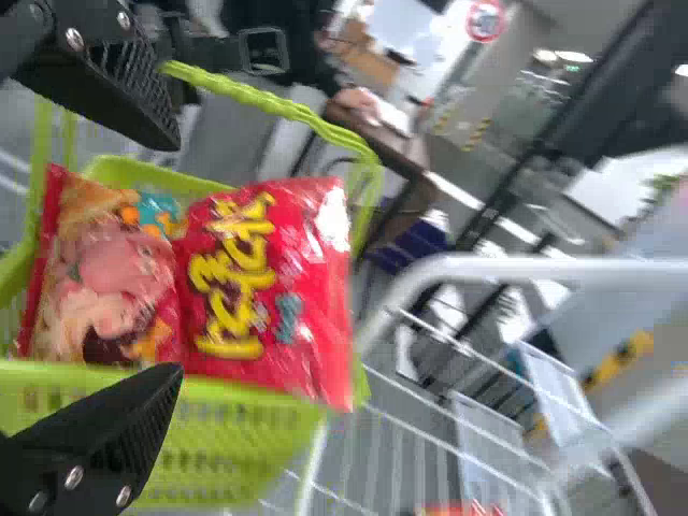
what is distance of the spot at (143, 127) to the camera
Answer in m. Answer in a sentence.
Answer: From where the picture was taken, the spot at (143, 127) is about 0.14 m away.
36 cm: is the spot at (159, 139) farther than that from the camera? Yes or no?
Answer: no
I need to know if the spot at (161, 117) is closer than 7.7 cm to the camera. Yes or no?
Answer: no
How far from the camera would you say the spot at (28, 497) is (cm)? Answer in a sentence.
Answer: The range from the camera to the spot at (28, 497) is 8 cm.
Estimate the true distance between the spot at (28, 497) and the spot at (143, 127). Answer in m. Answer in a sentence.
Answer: The 3D distance between the spot at (28, 497) and the spot at (143, 127) comes to 0.11 m.
